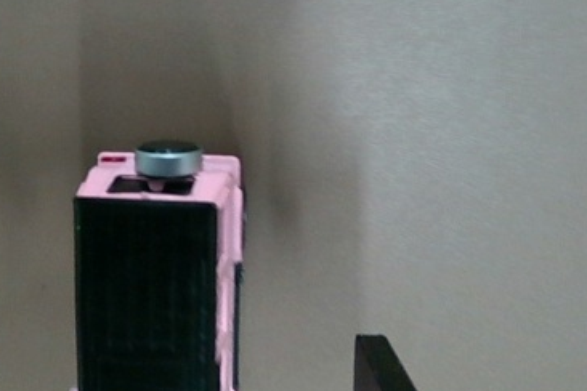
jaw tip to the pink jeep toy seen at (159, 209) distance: 3.8 cm
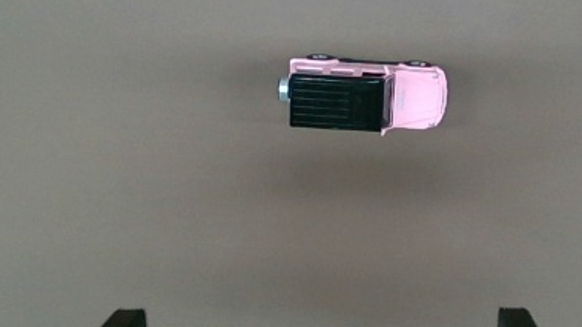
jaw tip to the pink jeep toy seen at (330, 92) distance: 26.4 cm
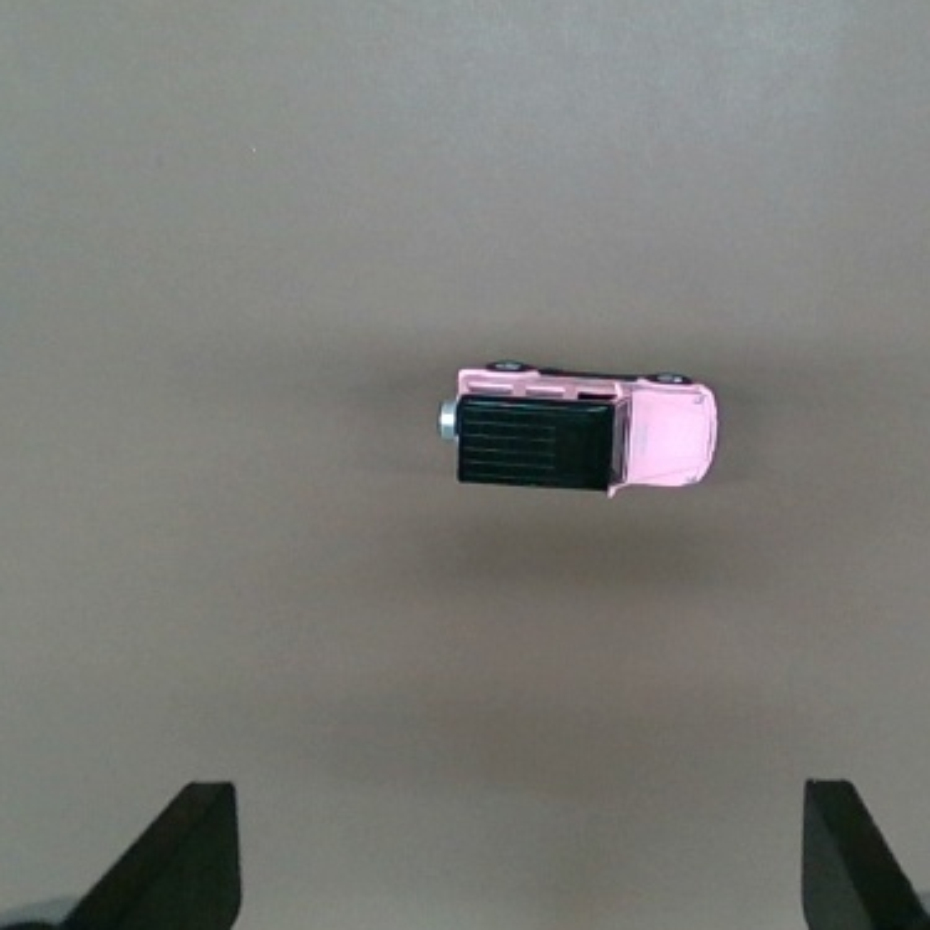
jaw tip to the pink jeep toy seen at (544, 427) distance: 25.4 cm
